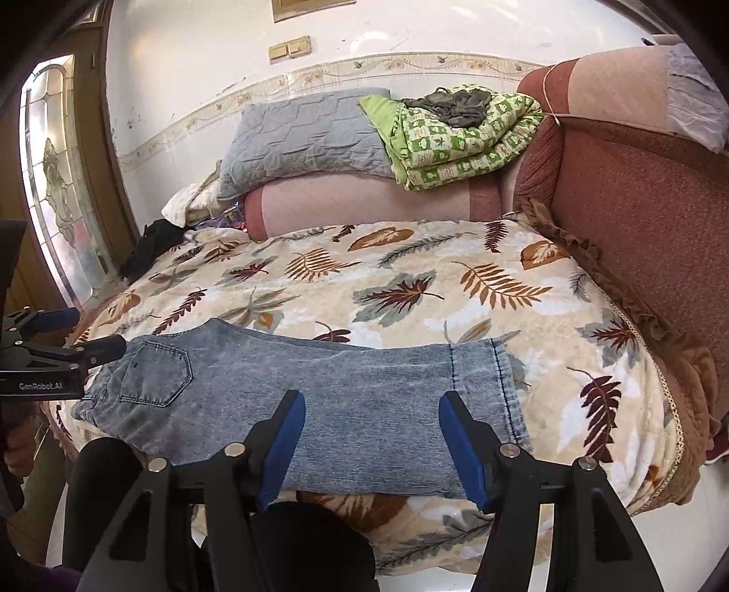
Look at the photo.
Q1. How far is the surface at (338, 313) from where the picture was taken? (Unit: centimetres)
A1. 44.1 centimetres

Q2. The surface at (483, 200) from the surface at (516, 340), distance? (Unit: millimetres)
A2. 536 millimetres

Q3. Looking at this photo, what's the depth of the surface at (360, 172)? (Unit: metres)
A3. 0.717 metres

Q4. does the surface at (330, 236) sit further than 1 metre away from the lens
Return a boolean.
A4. false

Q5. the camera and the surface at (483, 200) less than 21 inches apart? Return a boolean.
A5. false

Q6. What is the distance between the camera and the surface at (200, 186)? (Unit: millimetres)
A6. 801 millimetres

